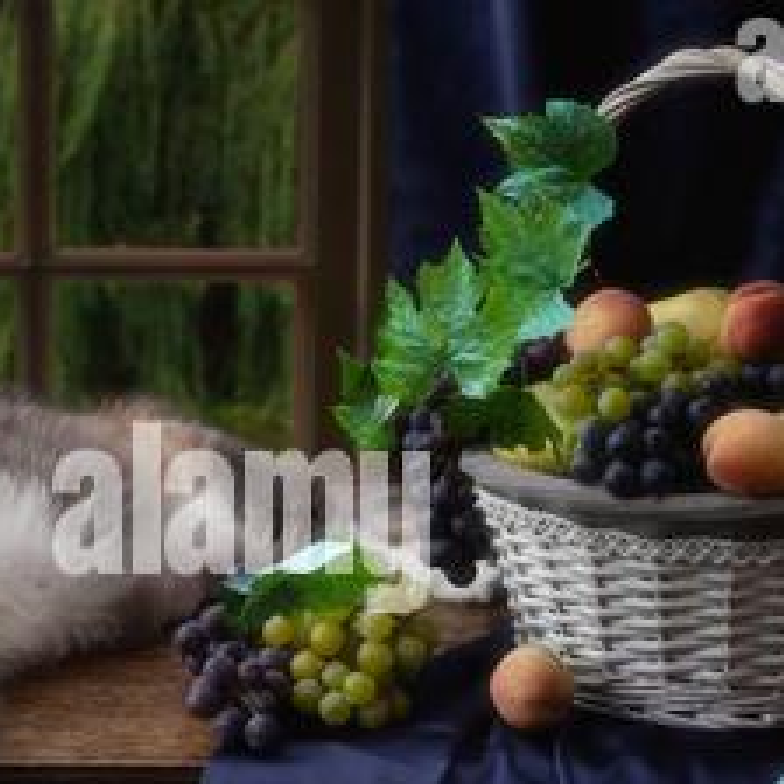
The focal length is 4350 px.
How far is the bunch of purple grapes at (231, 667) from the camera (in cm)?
294.7
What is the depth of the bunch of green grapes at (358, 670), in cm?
294.6
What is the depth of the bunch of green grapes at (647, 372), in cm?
289.8
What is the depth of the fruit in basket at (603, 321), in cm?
293.2
